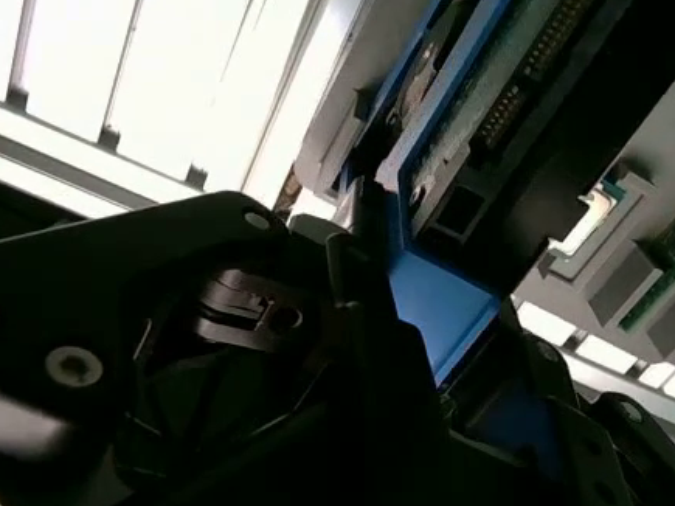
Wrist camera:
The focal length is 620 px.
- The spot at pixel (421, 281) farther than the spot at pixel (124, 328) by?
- About 4.5cm.
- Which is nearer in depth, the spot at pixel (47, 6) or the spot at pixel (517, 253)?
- The spot at pixel (517, 253).
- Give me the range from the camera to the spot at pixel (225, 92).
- About 25.9cm.
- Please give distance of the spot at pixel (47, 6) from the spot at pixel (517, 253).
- About 21.8cm.
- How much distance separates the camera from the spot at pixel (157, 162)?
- About 27.5cm.
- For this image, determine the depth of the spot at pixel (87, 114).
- About 26.7cm.
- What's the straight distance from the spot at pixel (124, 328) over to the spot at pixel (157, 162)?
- About 20.9cm.
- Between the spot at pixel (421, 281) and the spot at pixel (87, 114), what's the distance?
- About 20.0cm.
